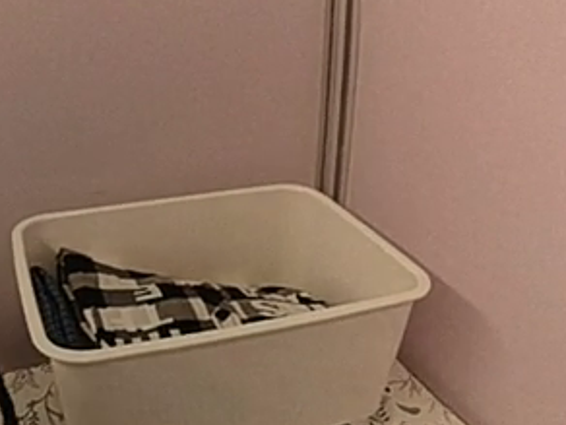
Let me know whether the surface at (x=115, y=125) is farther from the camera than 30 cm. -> yes
